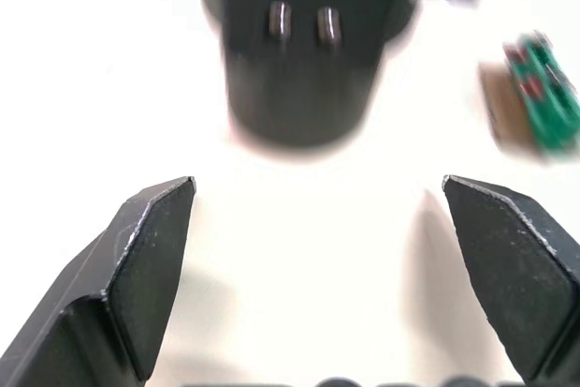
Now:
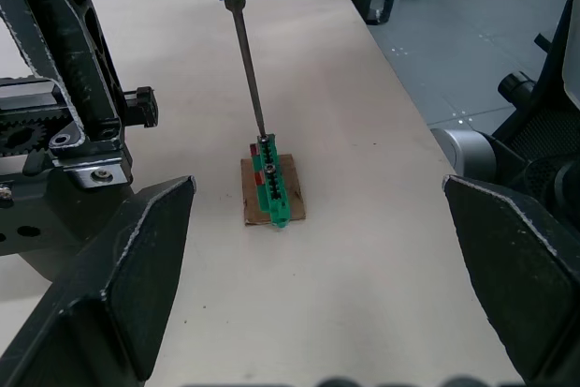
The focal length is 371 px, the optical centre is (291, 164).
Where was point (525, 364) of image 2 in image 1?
on the gripper
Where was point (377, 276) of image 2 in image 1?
out of view
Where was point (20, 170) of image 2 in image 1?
out of view
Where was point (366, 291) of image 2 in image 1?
out of view
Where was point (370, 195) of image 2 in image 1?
out of view
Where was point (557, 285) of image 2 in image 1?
on the gripper
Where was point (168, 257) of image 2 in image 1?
on the gripper
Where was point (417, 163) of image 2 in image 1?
out of view
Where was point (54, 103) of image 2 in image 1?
out of view
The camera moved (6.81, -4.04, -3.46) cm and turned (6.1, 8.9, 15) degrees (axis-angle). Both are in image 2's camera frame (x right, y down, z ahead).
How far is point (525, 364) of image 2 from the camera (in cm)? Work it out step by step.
Same point in image 1: it moves with the camera, so can't triangulate
Depth ≈ 6.9 cm
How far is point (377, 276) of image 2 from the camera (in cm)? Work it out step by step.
Same point in image 1: out of view, so can't triangulate
Depth ≈ 15.0 cm
